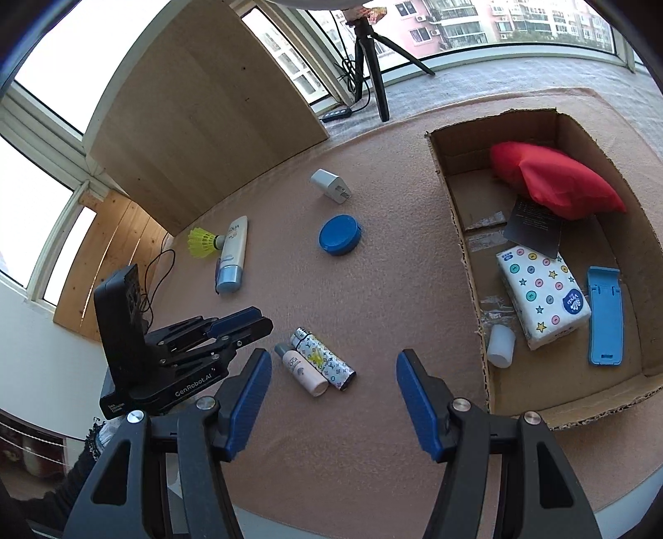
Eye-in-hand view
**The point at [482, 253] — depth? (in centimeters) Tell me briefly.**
The depth of the point at [482, 253] is 19.7 cm.

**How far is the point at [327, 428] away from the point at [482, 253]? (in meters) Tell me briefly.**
From the point at [327, 428] to the point at [482, 253] it is 0.211 m.

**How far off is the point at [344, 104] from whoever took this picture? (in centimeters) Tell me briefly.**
Along the camera's viewing axis, the point at [344, 104] is 45.0 cm out.

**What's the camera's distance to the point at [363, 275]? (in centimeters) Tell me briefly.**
Looking through the camera, the point at [363, 275] is about 26.0 cm away.

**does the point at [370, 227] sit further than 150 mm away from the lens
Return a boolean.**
true

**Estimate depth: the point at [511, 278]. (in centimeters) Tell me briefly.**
The camera sees the point at [511, 278] at a depth of 15.2 cm.

